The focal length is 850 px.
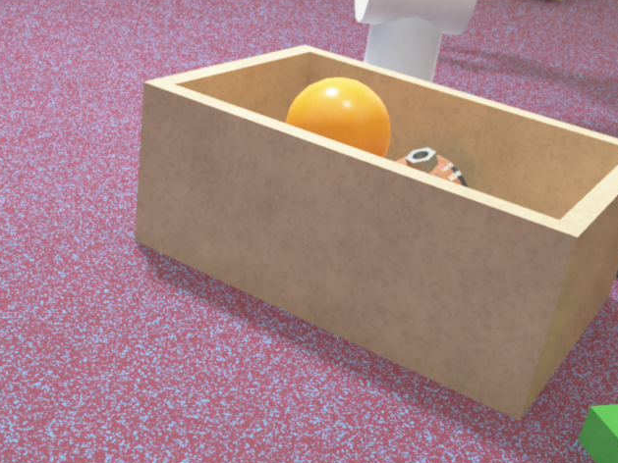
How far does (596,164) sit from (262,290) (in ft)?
0.84

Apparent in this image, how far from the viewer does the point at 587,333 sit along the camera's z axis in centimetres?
59.3

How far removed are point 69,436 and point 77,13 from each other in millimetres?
912

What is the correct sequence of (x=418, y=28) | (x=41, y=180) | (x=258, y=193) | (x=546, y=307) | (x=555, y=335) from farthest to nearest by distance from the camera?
(x=418, y=28), (x=41, y=180), (x=258, y=193), (x=555, y=335), (x=546, y=307)

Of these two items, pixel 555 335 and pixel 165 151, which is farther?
pixel 165 151

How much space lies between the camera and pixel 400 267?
502 millimetres

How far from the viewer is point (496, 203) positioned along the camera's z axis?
0.46 meters

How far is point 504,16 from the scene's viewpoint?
1691 millimetres

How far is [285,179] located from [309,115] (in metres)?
0.07

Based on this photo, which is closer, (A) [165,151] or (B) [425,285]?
(B) [425,285]

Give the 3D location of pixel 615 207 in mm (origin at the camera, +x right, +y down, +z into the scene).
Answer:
(186, -15, 513)

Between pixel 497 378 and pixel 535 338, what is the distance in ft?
0.12

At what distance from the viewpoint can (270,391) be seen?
48.0cm

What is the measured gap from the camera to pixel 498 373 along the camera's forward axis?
1.598 feet

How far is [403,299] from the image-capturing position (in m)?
0.51

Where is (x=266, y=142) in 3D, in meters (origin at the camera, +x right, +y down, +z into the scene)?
(-0.026, -0.055, 0.528)

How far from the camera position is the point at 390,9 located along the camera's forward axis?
2.895ft

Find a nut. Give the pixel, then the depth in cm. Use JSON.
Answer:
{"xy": [422, 160], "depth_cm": 59.7}
